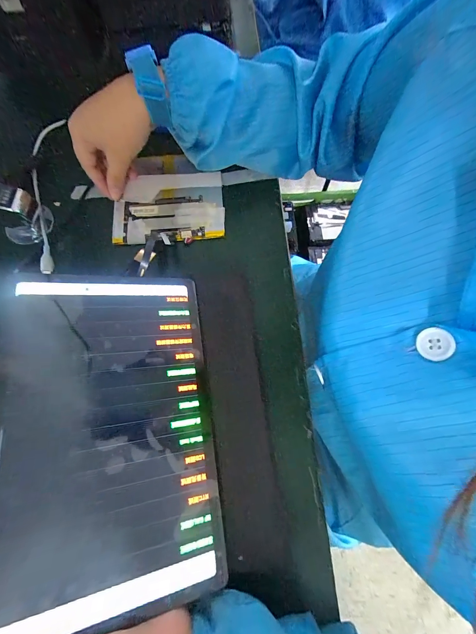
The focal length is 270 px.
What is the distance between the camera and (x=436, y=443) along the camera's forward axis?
17.2 centimetres

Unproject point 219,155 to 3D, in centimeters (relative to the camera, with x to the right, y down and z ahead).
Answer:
(-2.1, -17.7, 29.3)

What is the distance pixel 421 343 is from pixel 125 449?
213 mm

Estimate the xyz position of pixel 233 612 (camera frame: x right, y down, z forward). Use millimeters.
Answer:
(-4, 198, 188)

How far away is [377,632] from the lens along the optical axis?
2.580ft

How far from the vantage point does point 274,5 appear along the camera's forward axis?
0.560 metres

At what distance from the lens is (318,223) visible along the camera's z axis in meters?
0.945

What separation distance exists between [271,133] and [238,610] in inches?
15.78

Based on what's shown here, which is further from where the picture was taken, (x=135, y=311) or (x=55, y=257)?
(x=55, y=257)

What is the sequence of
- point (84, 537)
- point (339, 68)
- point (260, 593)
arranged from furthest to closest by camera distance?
1. point (339, 68)
2. point (260, 593)
3. point (84, 537)

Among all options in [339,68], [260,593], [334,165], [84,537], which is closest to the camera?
[84,537]

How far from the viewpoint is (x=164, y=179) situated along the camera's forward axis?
327mm

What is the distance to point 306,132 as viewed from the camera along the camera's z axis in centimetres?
28.2

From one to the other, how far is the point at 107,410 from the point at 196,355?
0.269 feet

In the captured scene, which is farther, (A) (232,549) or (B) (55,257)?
(B) (55,257)

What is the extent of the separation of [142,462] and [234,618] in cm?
11.5

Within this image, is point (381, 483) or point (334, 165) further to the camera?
point (334, 165)

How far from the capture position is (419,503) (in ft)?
0.610

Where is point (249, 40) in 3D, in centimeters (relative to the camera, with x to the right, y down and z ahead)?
(1.9, -50.3, 48.4)

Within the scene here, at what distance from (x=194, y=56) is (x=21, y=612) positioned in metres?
0.406

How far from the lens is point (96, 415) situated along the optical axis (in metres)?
0.201

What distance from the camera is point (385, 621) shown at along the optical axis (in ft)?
2.621

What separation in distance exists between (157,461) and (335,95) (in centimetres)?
34.8
